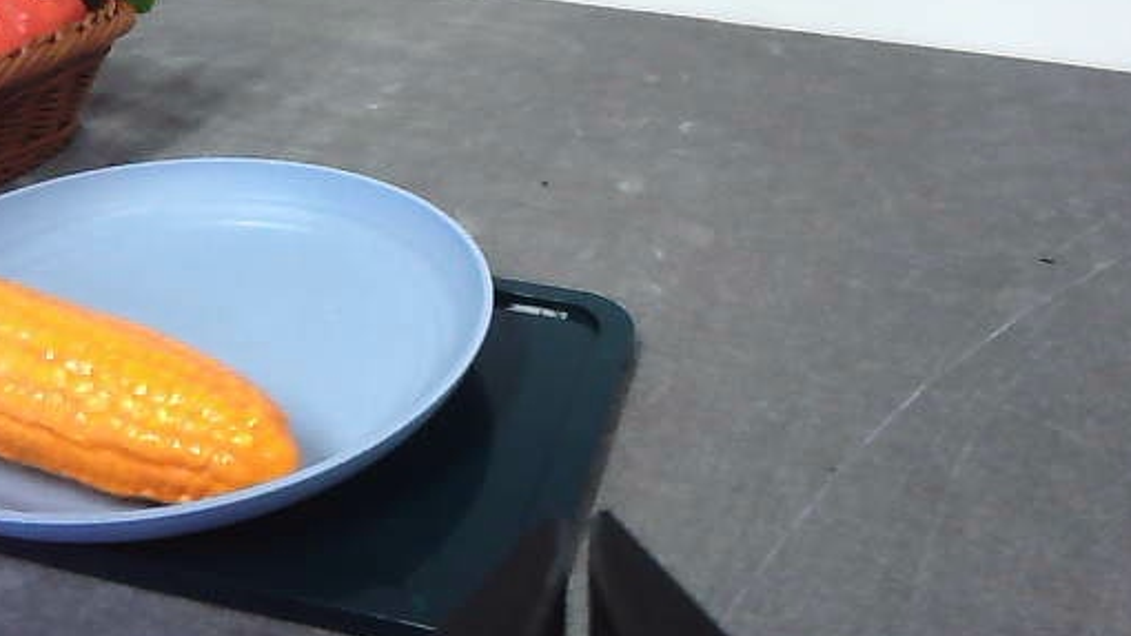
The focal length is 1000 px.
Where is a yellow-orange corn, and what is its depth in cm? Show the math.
Pixel: (65, 384)
Edge pixels: (44, 473), (98, 314)
Apparent size = √((98 - 44)² + (473 - 314)²) = 168 px
Real size ≈ 4.5 cm
Depth = focal length × real size / apparent size = 1000 × 4.5 / 168 = 26.8 cm
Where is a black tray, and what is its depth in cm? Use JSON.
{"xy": [488, 508], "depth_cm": 28.4}
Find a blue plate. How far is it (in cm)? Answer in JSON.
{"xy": [289, 251], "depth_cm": 38.6}
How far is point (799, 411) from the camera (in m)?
0.334
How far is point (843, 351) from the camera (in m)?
0.365
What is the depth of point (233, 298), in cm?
36.1
